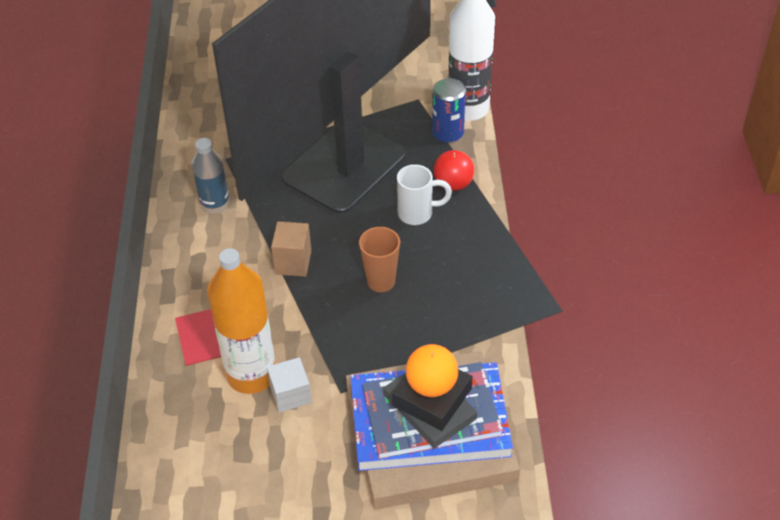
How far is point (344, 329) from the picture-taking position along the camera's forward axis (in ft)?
6.837

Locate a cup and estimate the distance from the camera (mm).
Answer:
(379,257), 2048 mm

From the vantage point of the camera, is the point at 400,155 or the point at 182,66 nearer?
the point at 400,155

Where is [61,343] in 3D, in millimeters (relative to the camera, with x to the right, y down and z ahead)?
(-797, 202, 2833)

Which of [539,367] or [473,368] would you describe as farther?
[539,367]

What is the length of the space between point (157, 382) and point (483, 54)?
0.899 meters

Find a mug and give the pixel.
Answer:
(418, 194)

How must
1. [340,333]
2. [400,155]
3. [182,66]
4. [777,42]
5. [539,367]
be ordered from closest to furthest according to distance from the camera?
[340,333] < [400,155] < [182,66] < [539,367] < [777,42]

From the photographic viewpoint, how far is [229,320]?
1.845m

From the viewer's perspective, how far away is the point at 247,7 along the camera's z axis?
2.696 meters

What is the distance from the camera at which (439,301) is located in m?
2.122

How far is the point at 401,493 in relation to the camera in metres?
1.828

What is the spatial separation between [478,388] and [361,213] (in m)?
0.514

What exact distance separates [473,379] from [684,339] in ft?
3.477

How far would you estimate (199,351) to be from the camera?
6.746 ft

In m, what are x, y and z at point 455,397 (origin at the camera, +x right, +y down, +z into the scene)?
(0.102, 0.214, 1.817)

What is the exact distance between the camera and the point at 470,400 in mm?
1885

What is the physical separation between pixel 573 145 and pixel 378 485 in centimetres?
164.9

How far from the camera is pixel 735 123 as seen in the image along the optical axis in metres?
3.290
